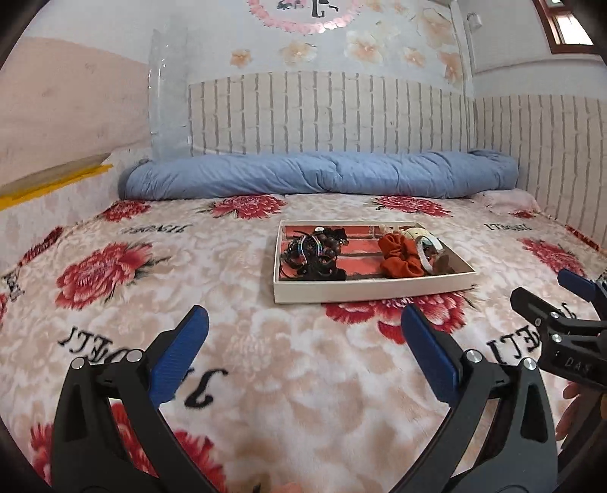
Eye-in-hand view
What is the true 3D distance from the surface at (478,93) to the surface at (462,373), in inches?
70 in

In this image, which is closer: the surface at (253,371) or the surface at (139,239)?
the surface at (253,371)

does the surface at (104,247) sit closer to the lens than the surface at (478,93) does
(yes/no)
yes

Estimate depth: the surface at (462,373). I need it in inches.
2 in

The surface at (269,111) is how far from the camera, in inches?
45 in

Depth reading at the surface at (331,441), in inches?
5 in

